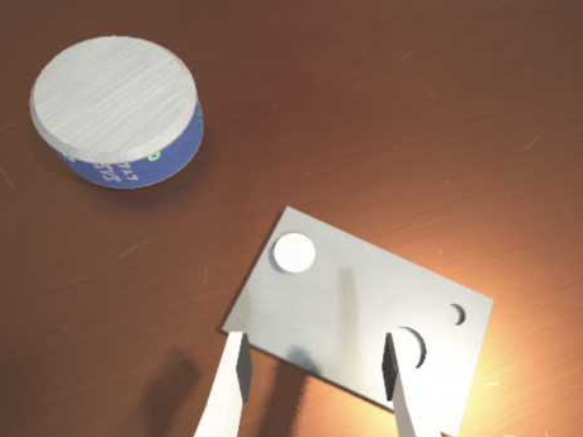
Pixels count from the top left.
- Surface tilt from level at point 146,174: 90°
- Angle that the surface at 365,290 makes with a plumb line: 90°
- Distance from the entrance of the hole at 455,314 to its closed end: 5mm
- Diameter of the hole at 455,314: 12mm
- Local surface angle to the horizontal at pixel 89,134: 0°
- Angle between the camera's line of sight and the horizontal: 66°
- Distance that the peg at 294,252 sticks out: 7mm
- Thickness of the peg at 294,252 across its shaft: 22mm
